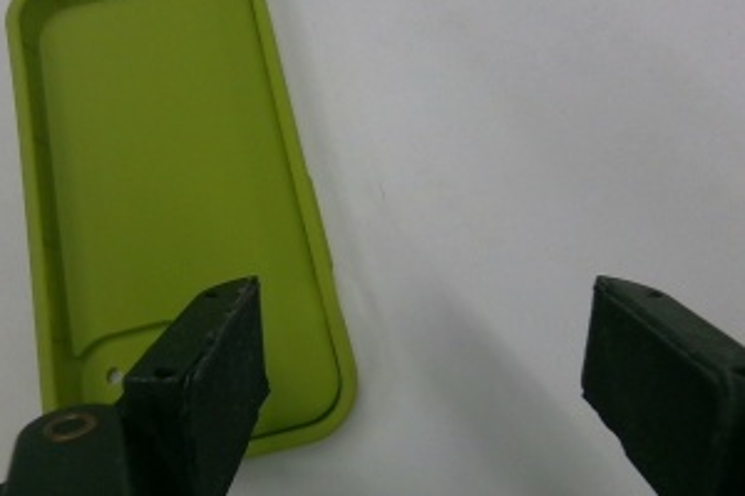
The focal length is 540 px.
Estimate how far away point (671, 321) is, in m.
0.079
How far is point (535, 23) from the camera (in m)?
0.177
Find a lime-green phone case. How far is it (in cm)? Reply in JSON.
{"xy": [172, 207], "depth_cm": 15.5}
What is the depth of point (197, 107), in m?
0.163
